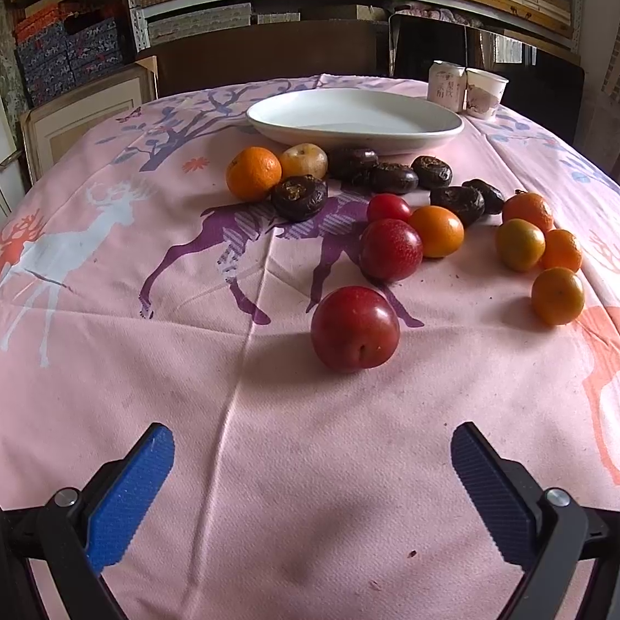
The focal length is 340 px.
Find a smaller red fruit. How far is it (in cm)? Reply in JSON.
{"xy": [391, 254], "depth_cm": 18.0}
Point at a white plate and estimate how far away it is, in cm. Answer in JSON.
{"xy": [330, 118], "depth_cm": 38.2}
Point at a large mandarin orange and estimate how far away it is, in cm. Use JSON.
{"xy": [528, 207], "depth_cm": 20.4}
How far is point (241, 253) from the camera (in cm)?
22.4
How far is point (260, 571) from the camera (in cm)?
10.3
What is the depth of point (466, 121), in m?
0.420
